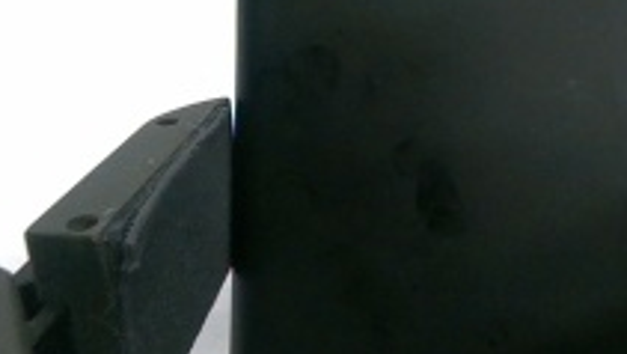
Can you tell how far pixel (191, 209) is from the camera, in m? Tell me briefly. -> In this image, the depth of pixel (191, 209) is roughly 0.086 m.
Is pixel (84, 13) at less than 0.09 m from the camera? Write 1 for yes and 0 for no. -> 0
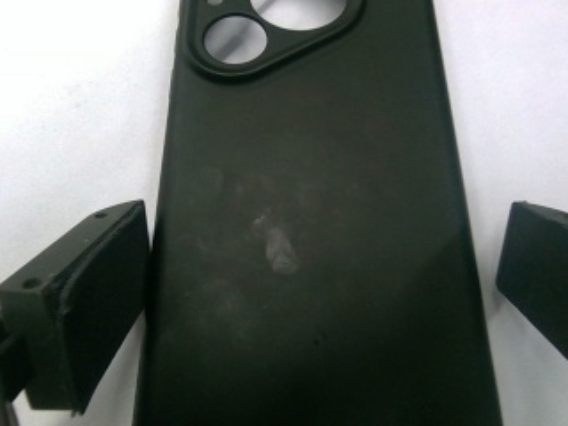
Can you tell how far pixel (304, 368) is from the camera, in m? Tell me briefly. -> In this image, the depth of pixel (304, 368) is roughly 0.082 m.
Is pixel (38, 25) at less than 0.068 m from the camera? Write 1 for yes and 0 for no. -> 0
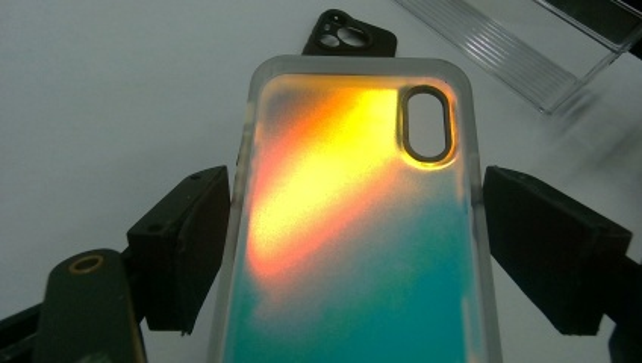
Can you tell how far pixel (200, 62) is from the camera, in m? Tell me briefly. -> In this image, the depth of pixel (200, 62) is roughly 0.254 m.
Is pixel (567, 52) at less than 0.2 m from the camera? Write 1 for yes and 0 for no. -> 0
